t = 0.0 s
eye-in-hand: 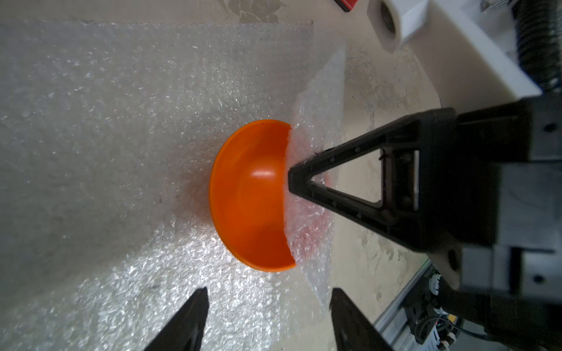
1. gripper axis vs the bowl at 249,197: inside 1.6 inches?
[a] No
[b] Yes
[b] Yes
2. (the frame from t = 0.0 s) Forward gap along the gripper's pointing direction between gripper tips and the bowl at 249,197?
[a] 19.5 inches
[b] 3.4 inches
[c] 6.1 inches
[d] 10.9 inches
[b] 3.4 inches
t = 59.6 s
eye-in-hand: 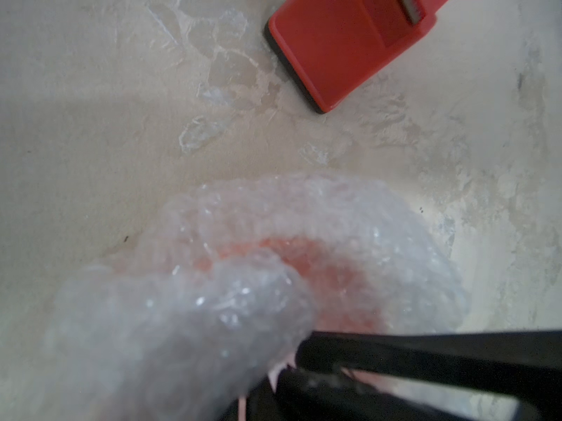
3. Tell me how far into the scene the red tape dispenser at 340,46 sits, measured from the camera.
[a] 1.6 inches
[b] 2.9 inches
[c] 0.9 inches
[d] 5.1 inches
[d] 5.1 inches
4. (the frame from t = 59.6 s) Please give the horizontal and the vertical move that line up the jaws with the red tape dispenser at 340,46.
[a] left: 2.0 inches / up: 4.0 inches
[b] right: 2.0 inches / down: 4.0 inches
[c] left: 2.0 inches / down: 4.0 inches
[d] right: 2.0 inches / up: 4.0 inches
[d] right: 2.0 inches / up: 4.0 inches
